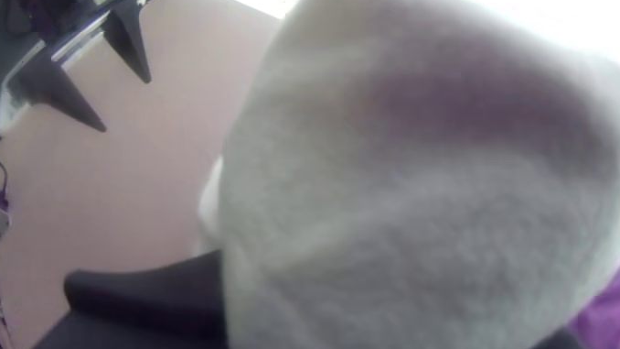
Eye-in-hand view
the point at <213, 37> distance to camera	20.2 inches.
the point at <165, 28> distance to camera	22.0 inches.
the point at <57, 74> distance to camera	7.3 inches.
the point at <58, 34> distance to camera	7.4 inches.
